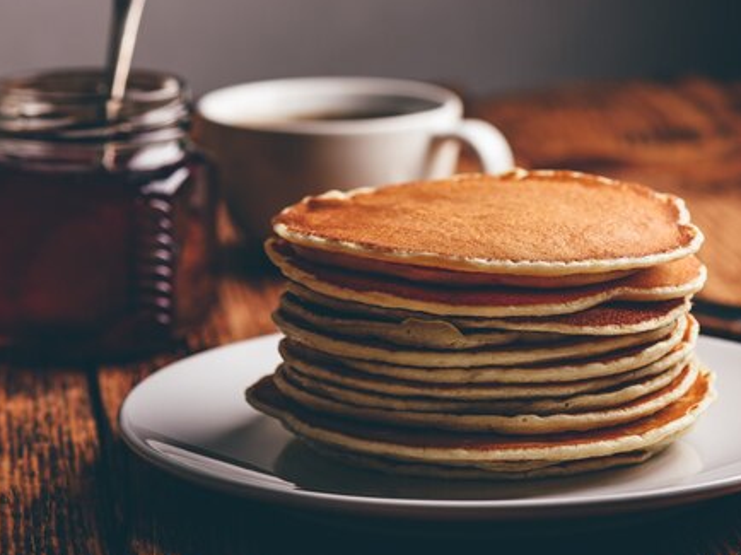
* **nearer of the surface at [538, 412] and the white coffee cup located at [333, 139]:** the surface at [538, 412]
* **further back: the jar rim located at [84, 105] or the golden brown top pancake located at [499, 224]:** the jar rim
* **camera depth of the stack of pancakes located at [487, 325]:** 23.8 inches
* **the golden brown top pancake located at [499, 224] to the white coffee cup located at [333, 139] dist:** 9.3 inches
